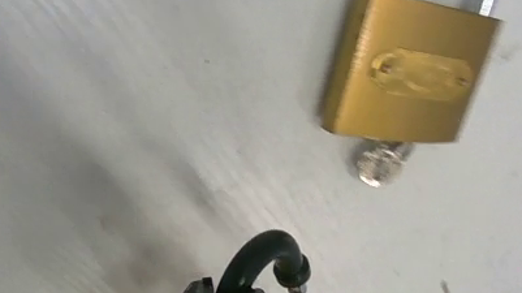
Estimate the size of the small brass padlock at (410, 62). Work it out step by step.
True size ≈ 4.9 cm
Edge pixels: (390, 140), (427, 3)
Apparent size = √((427 - 390)² + (140 - 3)²) = 142 px
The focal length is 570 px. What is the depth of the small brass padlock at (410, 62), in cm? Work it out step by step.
Distance = focal length × true size / apparent size = 570 × 4.9 / 142 = 19.7 cm
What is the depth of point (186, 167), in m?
0.20
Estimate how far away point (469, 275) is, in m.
0.31
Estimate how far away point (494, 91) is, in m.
0.25
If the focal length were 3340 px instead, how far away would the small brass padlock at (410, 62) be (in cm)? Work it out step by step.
Distance = focal length × true size / apparent size = 3340 × 4.9 / 142 = 115.3 cm
